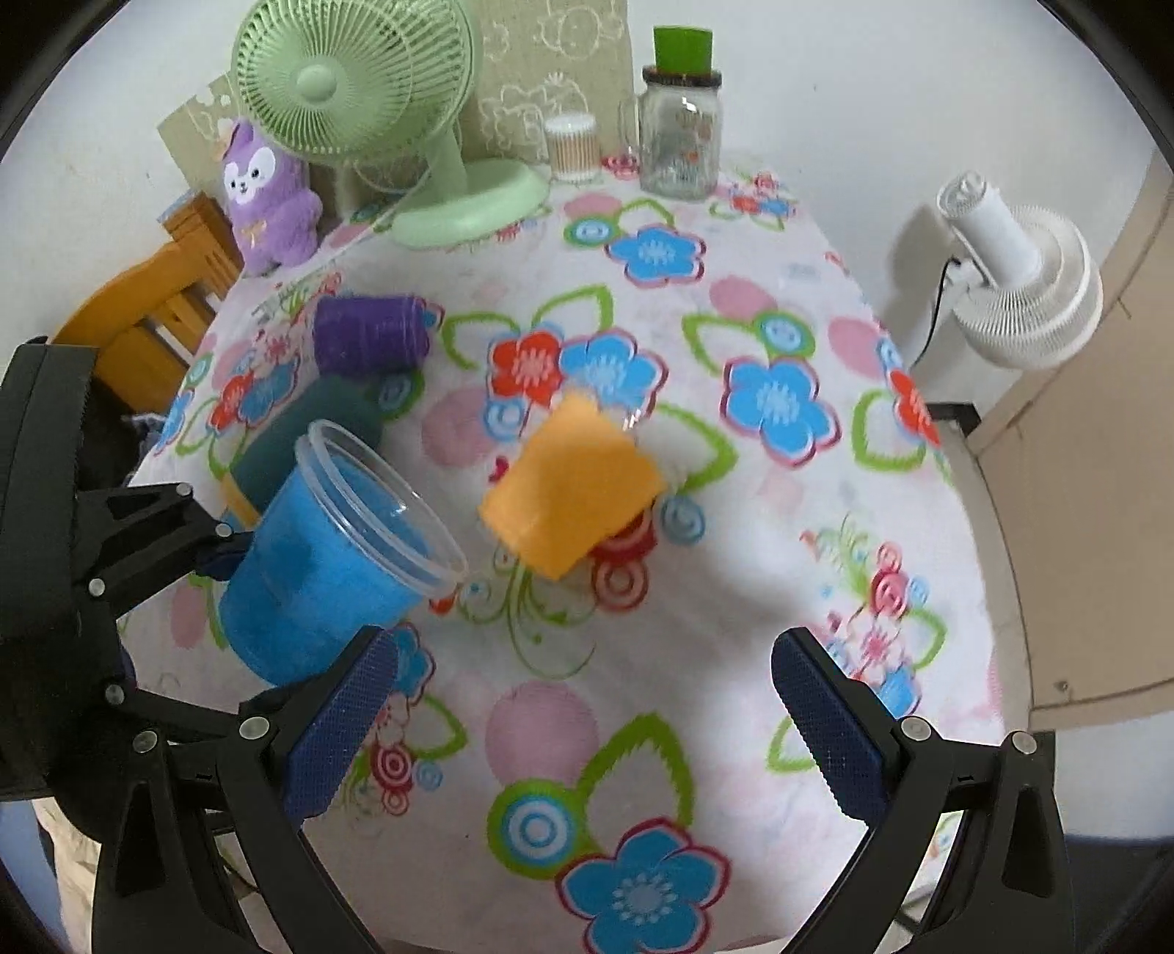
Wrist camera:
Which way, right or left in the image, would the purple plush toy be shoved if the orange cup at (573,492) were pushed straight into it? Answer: left
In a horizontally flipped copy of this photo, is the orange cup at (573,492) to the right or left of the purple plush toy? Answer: left
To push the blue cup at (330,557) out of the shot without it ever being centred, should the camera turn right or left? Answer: right
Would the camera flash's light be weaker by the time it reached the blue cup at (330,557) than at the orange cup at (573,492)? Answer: no
